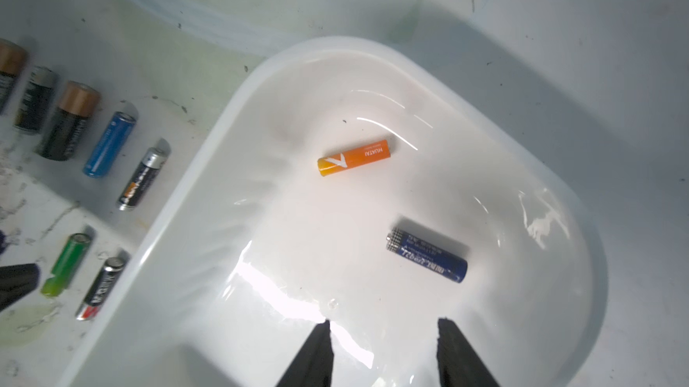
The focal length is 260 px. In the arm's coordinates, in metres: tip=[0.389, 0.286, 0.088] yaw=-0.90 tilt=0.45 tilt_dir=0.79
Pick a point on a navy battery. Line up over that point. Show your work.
Navy battery: pixel (427, 255)
Spot straight below the gripper: (383, 264)
Error right in the picture ≈ 0.026 m
Error up in the picture ≈ 0.007 m
Picture right, in the arm's axes = (cos(yaw), sin(yaw)) = (cos(-0.90), sin(-0.90)) = (0.622, -0.783)
Picture up, in the arm's axes = (-sin(yaw), cos(yaw)) = (0.783, 0.622)
Move = error right · picture right + error up · picture up = 0.026 · (0.622, -0.783) + 0.007 · (0.783, 0.622) = (0.022, -0.016) m
Goal = tip + move = (0.389, 0.286) + (0.022, -0.016) = (0.411, 0.270) m
Distance to move = √(0.022² + (-0.016)²) = 0.027 m
Already lined up (within 0.02 m)? 0.027 ≥ 0.02, so no
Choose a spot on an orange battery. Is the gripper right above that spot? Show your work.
Orange battery: pixel (354, 158)
Spot straight below the gripper: (383, 264)
Error right in the picture ≈ -0.018 m
Error up in the picture ≈ 0.061 m
Picture right, in the arm's axes = (cos(yaw), sin(yaw)) = (cos(-0.90), sin(-0.90)) = (0.622, -0.783)
Picture up, in the arm's axes = (-sin(yaw), cos(yaw)) = (0.783, 0.622)
Move = error right · picture right + error up · picture up = -0.018 · (0.622, -0.783) + 0.061 · (0.783, 0.622) = (0.037, 0.052) m
Goal = tip + move = (0.389, 0.286) + (0.037, 0.052) = (0.426, 0.338) m
Distance to move = √(0.037² + 0.052²) = 0.064 m
Lined up (within 0.02 m)? 0.064 ≥ 0.02, so no
